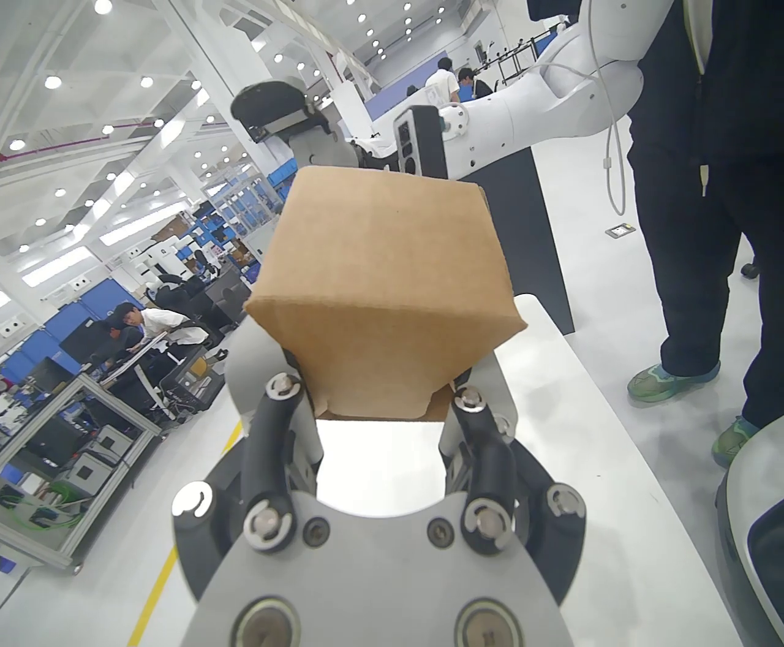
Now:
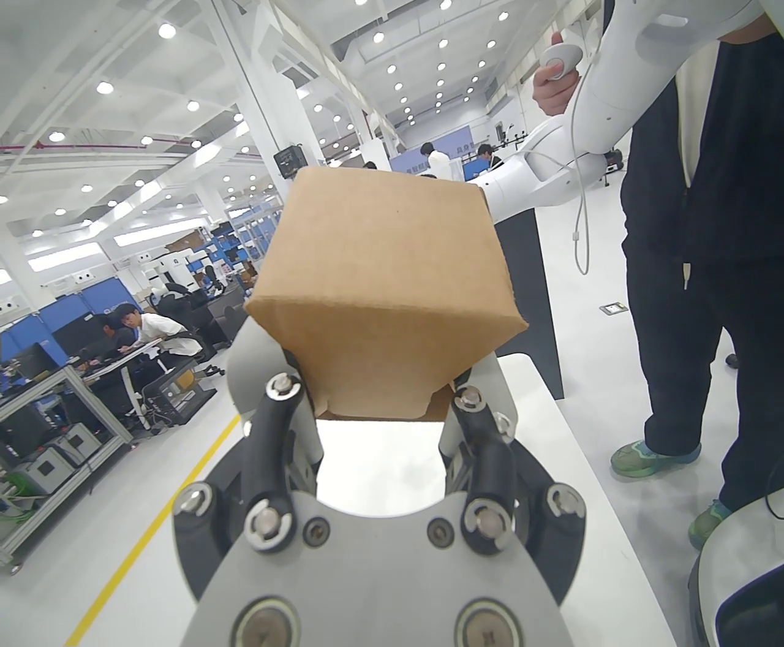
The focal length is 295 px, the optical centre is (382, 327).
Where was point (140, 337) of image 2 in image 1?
[146, 333]
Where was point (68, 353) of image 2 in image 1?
[80, 361]
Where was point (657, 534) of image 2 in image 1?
[680, 456]
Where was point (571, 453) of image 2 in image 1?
[586, 392]
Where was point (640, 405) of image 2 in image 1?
[655, 328]
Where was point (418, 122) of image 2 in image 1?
[389, 55]
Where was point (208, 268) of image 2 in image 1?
[197, 253]
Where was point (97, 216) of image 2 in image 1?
[78, 219]
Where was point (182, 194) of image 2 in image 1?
[157, 180]
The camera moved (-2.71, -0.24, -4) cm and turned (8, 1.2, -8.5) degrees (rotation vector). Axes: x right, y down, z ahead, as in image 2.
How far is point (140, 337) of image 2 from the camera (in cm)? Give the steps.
Match in image 1: (146, 333)
Lens distortion: too large to triangulate
Estimated depth ≈ 286.4 cm
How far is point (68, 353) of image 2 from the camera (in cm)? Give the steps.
Match in image 1: (80, 361)
Lens distortion: too large to triangulate
Estimated depth ≈ 232.1 cm
